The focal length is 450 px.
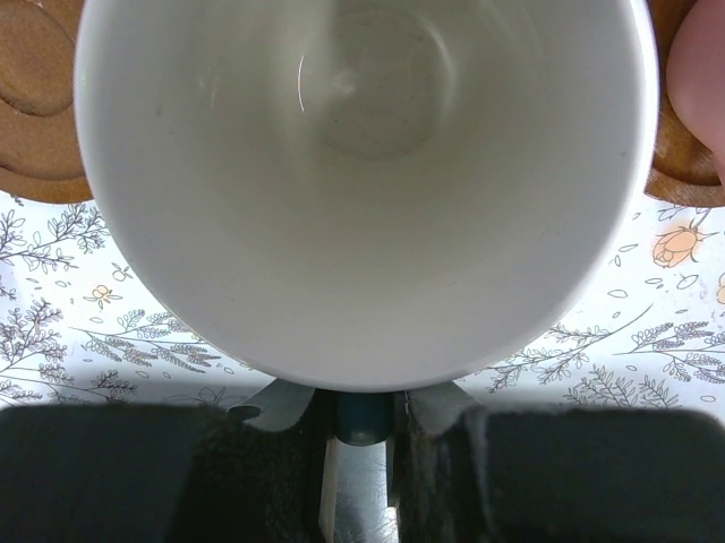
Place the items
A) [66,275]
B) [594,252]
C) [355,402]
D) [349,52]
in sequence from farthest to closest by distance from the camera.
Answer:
[66,275]
[349,52]
[355,402]
[594,252]

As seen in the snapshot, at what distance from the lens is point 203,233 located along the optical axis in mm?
89

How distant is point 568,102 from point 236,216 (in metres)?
0.072

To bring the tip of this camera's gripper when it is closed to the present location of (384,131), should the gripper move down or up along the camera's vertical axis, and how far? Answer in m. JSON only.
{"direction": "up", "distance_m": 0.069}

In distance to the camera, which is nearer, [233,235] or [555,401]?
[233,235]

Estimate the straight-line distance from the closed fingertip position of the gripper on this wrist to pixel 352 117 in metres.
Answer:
0.074

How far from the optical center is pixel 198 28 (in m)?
0.095

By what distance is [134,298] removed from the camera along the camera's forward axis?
0.216 m

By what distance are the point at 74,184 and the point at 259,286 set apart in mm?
143

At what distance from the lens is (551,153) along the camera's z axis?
90 millimetres

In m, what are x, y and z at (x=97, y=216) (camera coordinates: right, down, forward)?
(-0.122, -0.027, 0.199)

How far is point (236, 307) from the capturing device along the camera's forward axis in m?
0.084

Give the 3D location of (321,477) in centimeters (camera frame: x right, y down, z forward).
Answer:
(-0.7, 3.2, 6.9)

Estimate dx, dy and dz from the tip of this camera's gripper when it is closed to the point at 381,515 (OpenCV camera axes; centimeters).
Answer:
(1.0, 12.7, 11.9)

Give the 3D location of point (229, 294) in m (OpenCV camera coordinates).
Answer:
(-0.026, 0.003, 0.085)

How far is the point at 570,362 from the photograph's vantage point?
0.221 meters

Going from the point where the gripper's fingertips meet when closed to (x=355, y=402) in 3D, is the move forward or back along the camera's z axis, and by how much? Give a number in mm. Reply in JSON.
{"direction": "back", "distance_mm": 41}

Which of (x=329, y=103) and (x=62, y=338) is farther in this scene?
(x=62, y=338)

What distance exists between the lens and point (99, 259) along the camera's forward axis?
0.208m

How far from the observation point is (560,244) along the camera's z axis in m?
0.083

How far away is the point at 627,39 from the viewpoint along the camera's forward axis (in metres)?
0.067

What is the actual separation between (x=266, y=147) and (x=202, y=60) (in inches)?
1.10

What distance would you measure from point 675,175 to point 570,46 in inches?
4.97

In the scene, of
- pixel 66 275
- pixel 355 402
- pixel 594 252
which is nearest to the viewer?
pixel 594 252

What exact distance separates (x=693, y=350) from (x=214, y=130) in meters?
0.237

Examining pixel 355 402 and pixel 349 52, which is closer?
pixel 355 402
